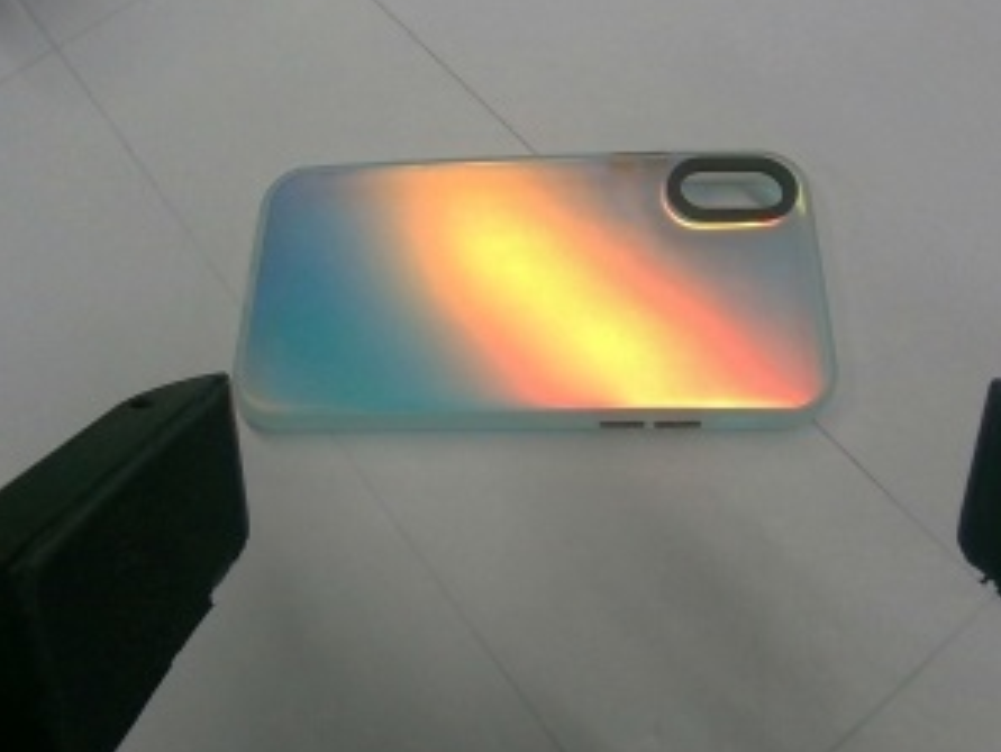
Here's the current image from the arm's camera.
approx. length of the case (centimetres) = 14.6
the case z-depth (centimetres) = 18.3
the table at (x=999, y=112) depth from viewpoint (centimetres) = 20.1
